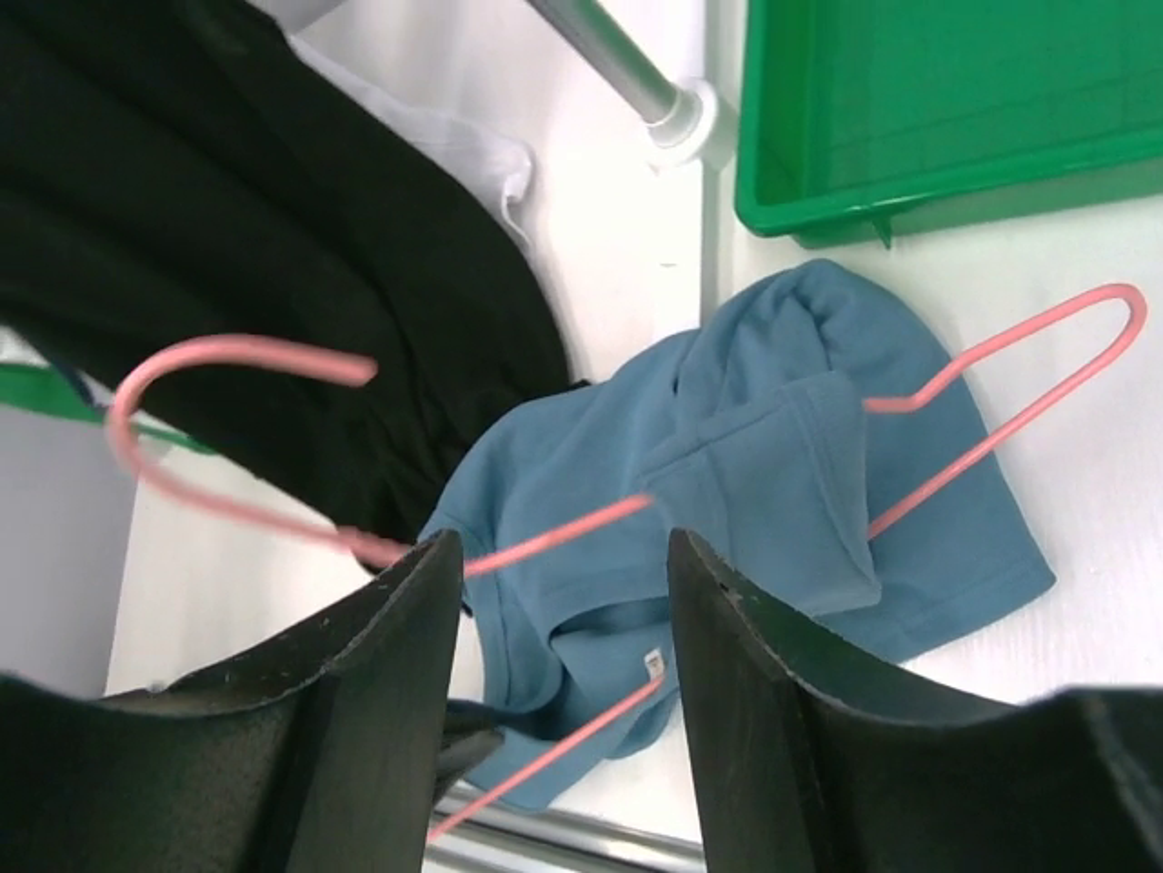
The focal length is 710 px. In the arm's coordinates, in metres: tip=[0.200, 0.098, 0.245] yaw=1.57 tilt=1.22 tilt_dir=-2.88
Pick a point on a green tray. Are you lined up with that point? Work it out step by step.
Green tray: at (898, 117)
Going straight down, the gripper lands at: (848, 592)
Error right in the picture ≈ 0.050 m
Error up in the picture ≈ 0.243 m
Picture right, in the arm's axes = (cos(yaw), sin(yaw)) = (cos(1.57), sin(1.57)) = (0.001, 1.000)
Picture up, in the arm's axes = (-sin(yaw), cos(yaw)) = (-1.000, 0.001)
Move = error right * picture right + error up * picture up = 0.050 * (0.001, 1.000) + 0.243 * (-1.000, 0.001) = (-0.243, 0.050) m
Goal = tip + move = (0.200, 0.098) + (-0.243, 0.050) = (-0.043, 0.148) m
Length of the move = sqrt((-0.243)^2 + 0.050^2) = 0.248 m
Lined up (within 0.02 m)? 0.248 >= 0.02, so no
